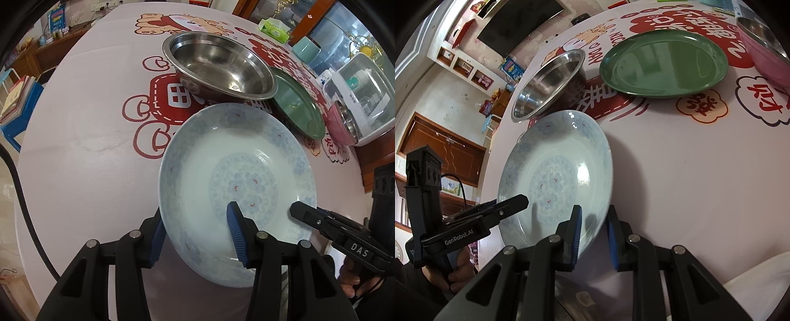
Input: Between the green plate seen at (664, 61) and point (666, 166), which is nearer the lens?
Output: Point (666, 166).
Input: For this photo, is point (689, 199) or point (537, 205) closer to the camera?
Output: Point (689, 199).
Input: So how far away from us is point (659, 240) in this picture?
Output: 10.2 cm.
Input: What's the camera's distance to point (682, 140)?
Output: 11.6 cm.
